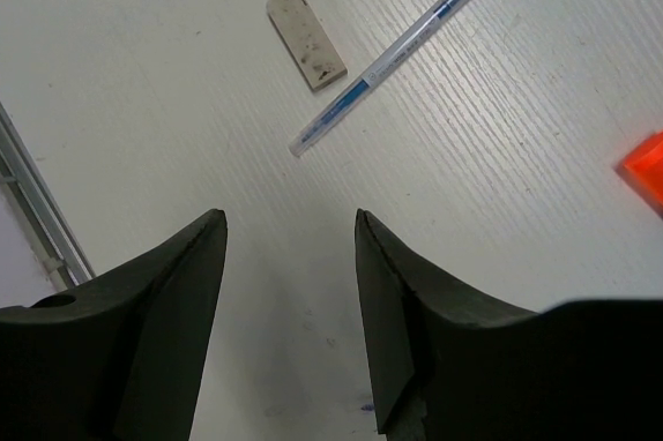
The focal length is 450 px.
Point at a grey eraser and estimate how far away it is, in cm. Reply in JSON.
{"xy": [306, 53], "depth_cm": 23.7}
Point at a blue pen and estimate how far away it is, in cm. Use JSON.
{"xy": [401, 49], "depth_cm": 23.5}
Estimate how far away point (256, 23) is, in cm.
25.3
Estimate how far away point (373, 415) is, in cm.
24.2
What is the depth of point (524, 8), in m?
0.226
